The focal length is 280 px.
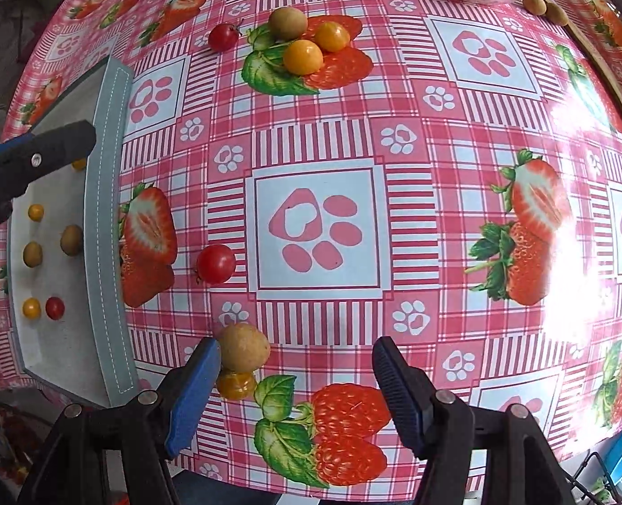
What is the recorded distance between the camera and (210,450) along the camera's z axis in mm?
150

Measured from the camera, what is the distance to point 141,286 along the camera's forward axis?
16.5 centimetres

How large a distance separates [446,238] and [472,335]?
0.05 m

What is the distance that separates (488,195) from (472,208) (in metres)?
0.01

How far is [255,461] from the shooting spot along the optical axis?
14.3cm

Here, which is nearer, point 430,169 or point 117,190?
point 430,169

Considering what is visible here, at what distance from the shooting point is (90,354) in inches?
6.80

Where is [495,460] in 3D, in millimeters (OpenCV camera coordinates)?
(55, 58, 49)

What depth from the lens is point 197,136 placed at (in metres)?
0.16

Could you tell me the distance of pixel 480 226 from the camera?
0.13 meters

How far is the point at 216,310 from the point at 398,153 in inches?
5.34

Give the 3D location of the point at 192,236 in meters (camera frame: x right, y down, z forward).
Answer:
(-0.072, -0.011, 0.158)

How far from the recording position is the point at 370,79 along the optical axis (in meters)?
0.14

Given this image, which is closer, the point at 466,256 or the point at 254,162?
the point at 466,256

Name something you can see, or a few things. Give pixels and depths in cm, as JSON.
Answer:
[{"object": "tray", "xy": [106, 233], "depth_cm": 15.5}, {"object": "brown longan", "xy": [244, 347], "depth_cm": 12.6}, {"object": "yellow tomato", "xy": [235, 383], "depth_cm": 13.0}, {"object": "red tomato", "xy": [216, 263], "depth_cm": 13.7}]

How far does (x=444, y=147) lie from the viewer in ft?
0.43

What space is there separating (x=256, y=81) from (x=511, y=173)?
0.16 metres
